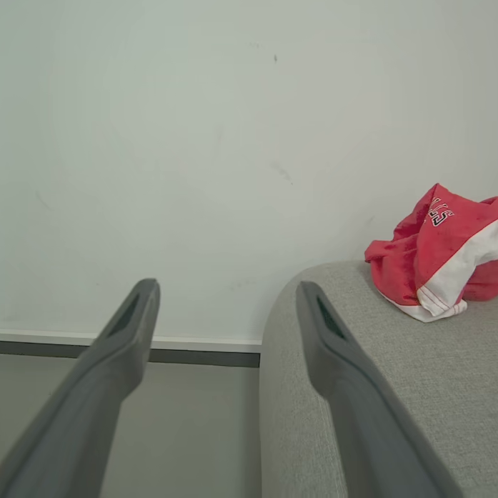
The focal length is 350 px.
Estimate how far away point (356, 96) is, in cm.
51.2
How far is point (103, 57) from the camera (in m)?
0.507
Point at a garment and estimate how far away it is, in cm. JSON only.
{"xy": [451, 261], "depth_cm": 32.5}
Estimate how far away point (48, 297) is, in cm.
71.6
